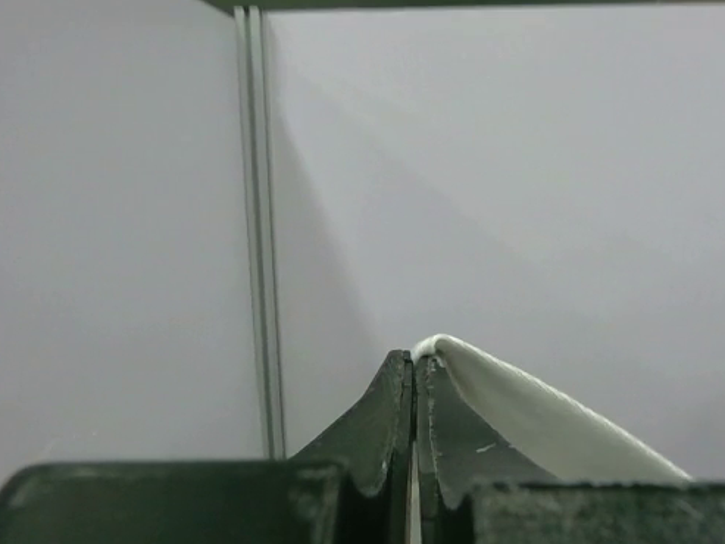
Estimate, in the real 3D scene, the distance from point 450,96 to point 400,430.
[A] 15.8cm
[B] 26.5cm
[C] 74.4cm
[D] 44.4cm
[C]
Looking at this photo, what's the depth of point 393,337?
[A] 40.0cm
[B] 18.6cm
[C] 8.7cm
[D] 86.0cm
[D]
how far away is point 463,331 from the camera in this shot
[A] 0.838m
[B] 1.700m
[A]
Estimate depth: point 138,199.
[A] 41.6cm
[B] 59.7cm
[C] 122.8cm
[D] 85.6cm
[B]
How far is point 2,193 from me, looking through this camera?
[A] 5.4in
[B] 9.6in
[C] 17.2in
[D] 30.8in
[C]
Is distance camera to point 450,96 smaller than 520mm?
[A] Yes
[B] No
[B]
